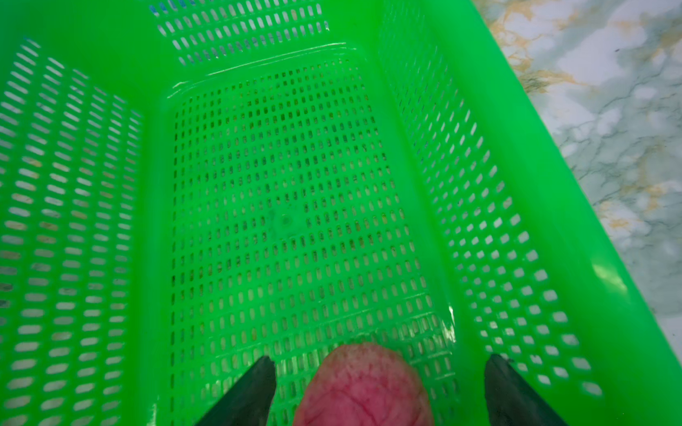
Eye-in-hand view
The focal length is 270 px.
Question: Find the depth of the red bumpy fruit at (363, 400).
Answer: 10.4 cm

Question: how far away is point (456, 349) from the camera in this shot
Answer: 15.4 cm

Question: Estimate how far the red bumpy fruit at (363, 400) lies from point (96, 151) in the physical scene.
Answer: 22.7 cm

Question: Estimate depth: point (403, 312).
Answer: 16.9 cm

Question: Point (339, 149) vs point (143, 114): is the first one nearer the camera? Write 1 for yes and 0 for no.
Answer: 1

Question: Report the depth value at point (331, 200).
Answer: 20.9 cm

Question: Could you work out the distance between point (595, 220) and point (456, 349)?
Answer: 10.5 cm

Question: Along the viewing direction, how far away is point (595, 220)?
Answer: 8.1 cm

